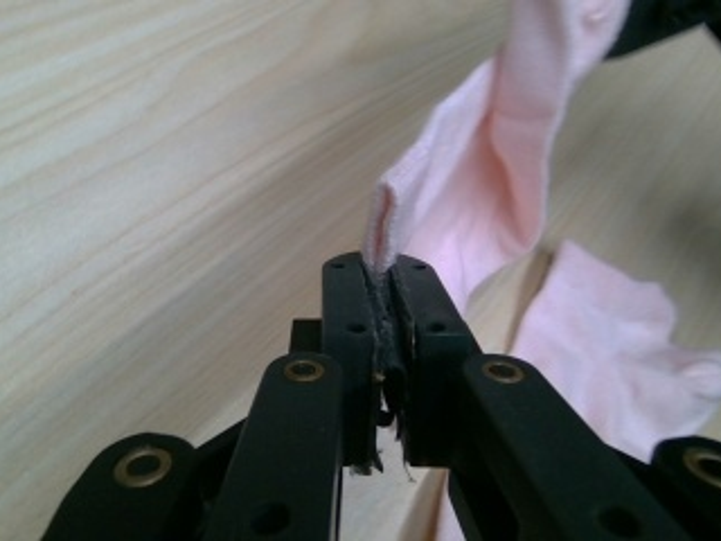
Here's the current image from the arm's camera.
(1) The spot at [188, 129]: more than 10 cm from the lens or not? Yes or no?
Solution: Yes.
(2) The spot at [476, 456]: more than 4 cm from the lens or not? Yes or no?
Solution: Yes.
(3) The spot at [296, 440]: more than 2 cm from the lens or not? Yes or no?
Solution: Yes.
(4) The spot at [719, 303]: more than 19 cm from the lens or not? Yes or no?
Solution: Yes.
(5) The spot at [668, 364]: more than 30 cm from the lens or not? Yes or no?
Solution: No.
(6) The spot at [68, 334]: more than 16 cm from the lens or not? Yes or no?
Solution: No.
